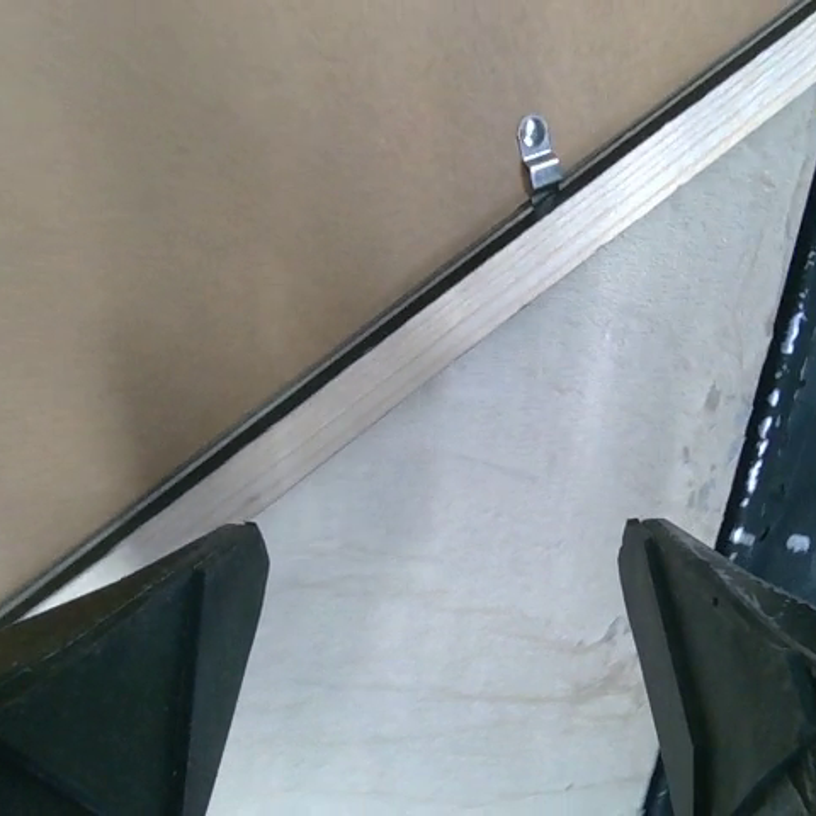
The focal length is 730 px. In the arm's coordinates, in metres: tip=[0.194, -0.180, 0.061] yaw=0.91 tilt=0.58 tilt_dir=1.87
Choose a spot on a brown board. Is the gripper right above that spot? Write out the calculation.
Brown board: pixel (101, 199)
Where the gripper would land: (392, 454)
Gap right in the picture ≈ -0.057 m
Gap up in the picture ≈ 0.065 m
Picture right, in the arm's axes = (cos(yaw), sin(yaw)) = (cos(0.91), sin(0.91)) = (0.614, 0.790)
Picture up, in the arm's axes = (-sin(yaw), cos(yaw)) = (-0.790, 0.614)
Move = gap right · picture right + gap up · picture up = -0.057 · (0.614, 0.790) + 0.065 · (-0.790, 0.614) = (-0.086, -0.005) m
Target = tip + move = (0.194, -0.180) + (-0.086, -0.005) = (0.108, -0.185) m
Distance to move = √((-0.086)² + (-0.005)²) = 0.086 m
Lined up (within 0.02 m)? 0.086 ≥ 0.02, so no
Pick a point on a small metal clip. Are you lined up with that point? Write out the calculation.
Small metal clip: pixel (536, 143)
Where the gripper would land: (392, 454)
Gap right in the picture ≈ 0.037 m
Gap up in the picture ≈ 0.075 m
Picture right, in the arm's axes = (cos(yaw), sin(yaw)) = (cos(0.91), sin(0.91)) = (0.614, 0.790)
Picture up, in the arm's axes = (-sin(yaw), cos(yaw)) = (-0.790, 0.614)
Move = gap right · picture right + gap up · picture up = 0.037 · (0.614, 0.790) + 0.075 · (-0.790, 0.614) = (-0.037, 0.075) m
Target = tip + move = (0.194, -0.180) + (-0.037, 0.075) = (0.157, -0.105) m
Distance to move = √((-0.037)² + 0.075²) = 0.084 m
Lined up (within 0.02 m)? 0.084 ≥ 0.02, so no
